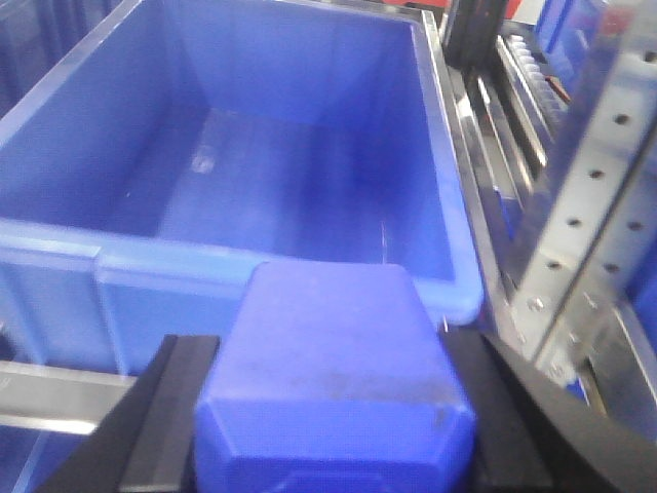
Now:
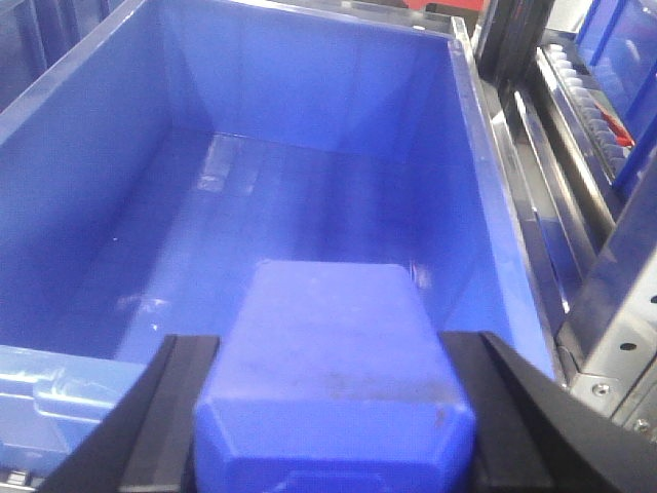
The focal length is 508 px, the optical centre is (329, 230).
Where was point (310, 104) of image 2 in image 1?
[294, 83]
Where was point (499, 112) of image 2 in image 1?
[464, 96]
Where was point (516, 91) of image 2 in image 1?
[479, 77]
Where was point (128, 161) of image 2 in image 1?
[137, 130]
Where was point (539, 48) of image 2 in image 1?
[500, 37]
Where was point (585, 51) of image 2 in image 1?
[542, 41]
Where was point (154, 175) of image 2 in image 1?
[158, 144]
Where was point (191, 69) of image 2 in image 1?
[188, 52]
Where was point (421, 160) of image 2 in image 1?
[390, 129]
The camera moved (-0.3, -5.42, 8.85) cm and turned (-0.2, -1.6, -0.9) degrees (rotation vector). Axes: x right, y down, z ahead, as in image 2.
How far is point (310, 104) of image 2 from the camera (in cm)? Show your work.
Match in image 1: (294, 83)
Lens distortion: small
With the camera's turn undone = (294, 83) rotated by (0.2, 1.6, 0.9) degrees = (311, 81)
Parallax in y = 81 - 104 = -23 px
Pixels from centre = 81 - 230 = -149 px
Depth = (focal length * move down - pixels from centre * move ahead) / parallax = (508 * (-5.42) - (-149) * 8.85) / (-23) = (-2753.36 - (-1318.65)) / (-23) = -1434.71 / (-23) = 62.4 cm
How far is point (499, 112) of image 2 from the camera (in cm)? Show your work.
Match in image 1: (464, 96)
Lens distortion: small
With the camera's turn undone = (464, 96) rotated by (0.2, 1.6, 0.9) degrees = (482, 95)
Parallax in x = 482 - 499 = -17 px
Pixels from centre = 482 - 329 = 153 px
Depth = (focal length * move right - pixels from centre * move ahead) / parallax = (508 * (-0.3) - 153 * 8.85) / (-17) = (-152.4 - 1354.05) / (-17) = -1506.45 / (-17) = 88.6 cm
